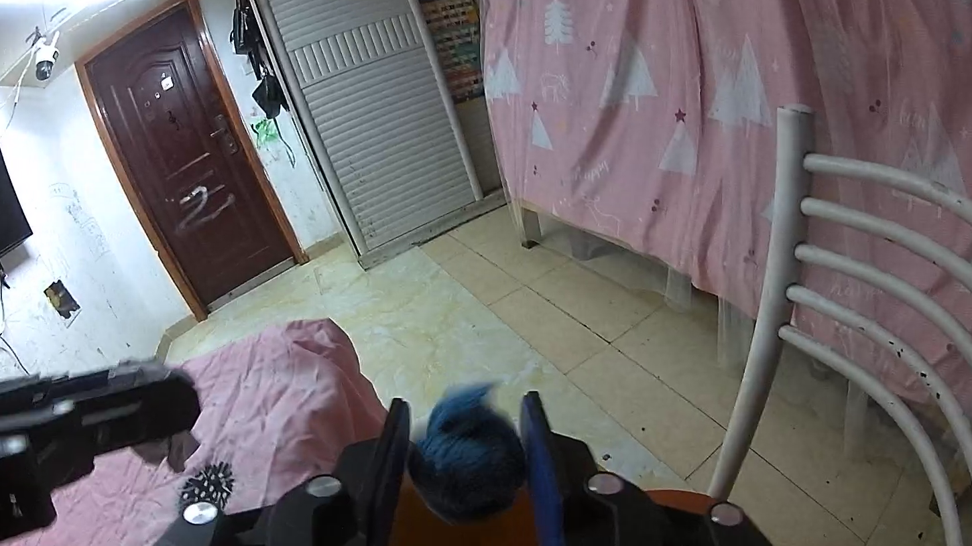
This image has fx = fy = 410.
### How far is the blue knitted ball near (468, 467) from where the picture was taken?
94 mm.

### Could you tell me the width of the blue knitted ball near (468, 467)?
30 mm.

